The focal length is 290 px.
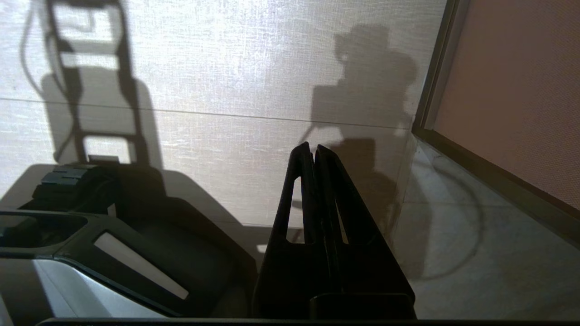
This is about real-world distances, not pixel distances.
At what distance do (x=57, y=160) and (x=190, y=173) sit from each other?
0.733 ft

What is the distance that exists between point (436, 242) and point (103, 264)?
0.524 meters

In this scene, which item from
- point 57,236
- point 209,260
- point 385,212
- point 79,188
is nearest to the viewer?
point 57,236

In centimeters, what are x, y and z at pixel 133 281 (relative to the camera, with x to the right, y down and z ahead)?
(-15.9, 12.0, 29.4)

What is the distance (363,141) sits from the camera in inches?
18.44

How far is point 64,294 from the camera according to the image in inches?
10.75

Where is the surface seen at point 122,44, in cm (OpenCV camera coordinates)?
(-24.5, -17.1, 42.1)

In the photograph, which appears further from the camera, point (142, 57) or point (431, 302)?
point (431, 302)

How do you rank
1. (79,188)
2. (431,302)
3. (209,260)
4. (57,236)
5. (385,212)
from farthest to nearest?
(431,302) → (385,212) → (209,260) → (79,188) → (57,236)

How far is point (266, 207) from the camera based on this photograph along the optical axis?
0.519 m

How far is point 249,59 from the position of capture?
1.401ft

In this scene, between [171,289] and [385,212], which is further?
[385,212]

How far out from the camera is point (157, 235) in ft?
1.462

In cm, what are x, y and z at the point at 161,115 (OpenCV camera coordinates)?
(-20.4, -7.3, 46.0)

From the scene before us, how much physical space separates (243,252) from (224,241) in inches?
1.70

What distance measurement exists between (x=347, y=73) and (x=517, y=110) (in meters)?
0.221

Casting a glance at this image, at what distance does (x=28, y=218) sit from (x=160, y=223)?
0.204m

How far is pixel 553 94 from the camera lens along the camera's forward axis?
23.8 cm

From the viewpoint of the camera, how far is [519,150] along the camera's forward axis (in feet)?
0.872

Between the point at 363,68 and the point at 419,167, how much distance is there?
190 millimetres

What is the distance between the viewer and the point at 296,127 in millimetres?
463

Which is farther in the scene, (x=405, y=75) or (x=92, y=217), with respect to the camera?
(x=405, y=75)

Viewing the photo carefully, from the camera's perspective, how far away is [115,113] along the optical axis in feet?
1.506
